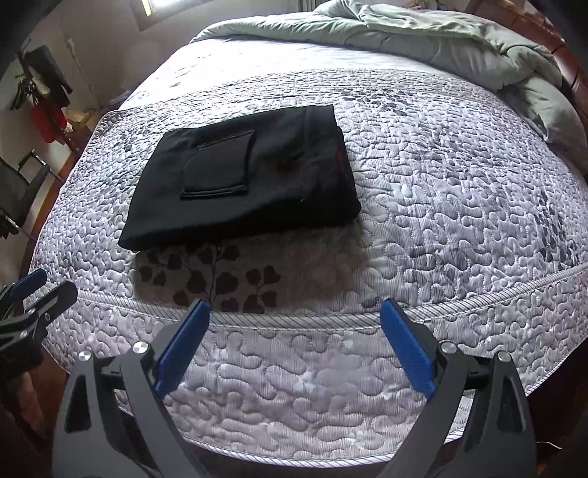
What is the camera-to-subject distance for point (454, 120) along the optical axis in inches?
12.90

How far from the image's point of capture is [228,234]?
24.6 centimetres

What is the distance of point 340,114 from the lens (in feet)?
1.164

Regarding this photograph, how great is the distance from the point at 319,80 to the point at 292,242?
0.447 m

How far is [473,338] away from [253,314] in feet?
0.783

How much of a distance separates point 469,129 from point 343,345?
1.521 feet

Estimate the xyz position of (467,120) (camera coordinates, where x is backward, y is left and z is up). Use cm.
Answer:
(-32.6, -36.8, 26.3)

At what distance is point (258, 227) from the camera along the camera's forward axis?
0.241 metres

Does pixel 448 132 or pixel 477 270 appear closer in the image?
pixel 477 270

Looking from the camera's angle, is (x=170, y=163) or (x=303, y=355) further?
(x=170, y=163)

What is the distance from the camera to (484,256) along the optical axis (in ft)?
0.695

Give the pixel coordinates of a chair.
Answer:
(22, 184)

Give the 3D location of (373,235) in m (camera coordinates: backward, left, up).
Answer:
(-0.236, -0.085, 0.009)

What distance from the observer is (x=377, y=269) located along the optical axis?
220mm

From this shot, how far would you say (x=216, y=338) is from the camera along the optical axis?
20.8 centimetres

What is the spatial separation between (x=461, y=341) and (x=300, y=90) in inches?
20.96

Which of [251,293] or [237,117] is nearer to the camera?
[251,293]

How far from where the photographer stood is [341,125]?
1.109ft
